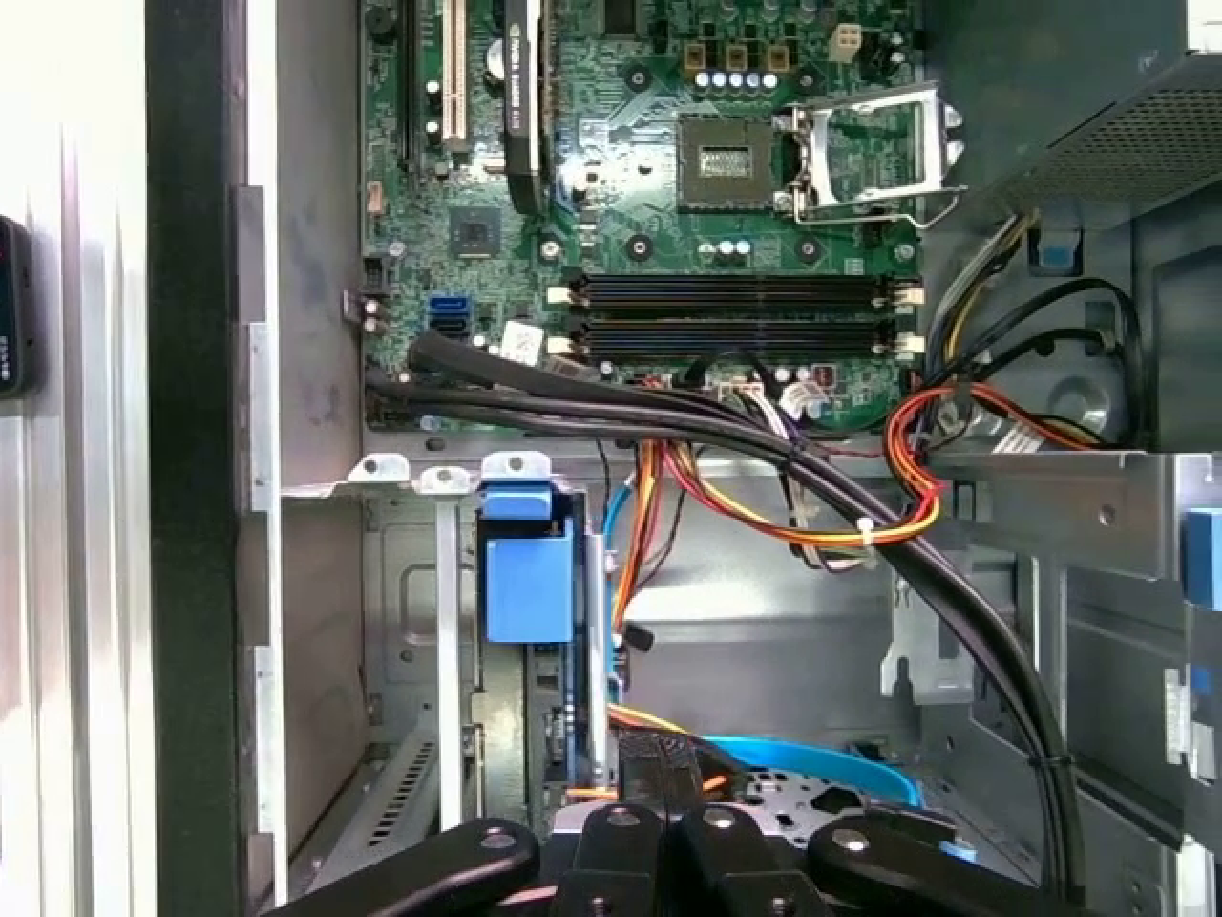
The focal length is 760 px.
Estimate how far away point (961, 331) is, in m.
0.338
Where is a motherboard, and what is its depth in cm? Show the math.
Position in the image: (583, 163)
Edges: (365, 204), (894, 214)
Size in the image = √((894 - 365)² + (214 - 204)²) = 529 px
Real size ≈ 23.1 cm
Depth = focal length · real size / size in the image = 760 · 23.1 / 529 = 33.2 cm
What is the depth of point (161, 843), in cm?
16.9
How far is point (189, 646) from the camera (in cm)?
16.9
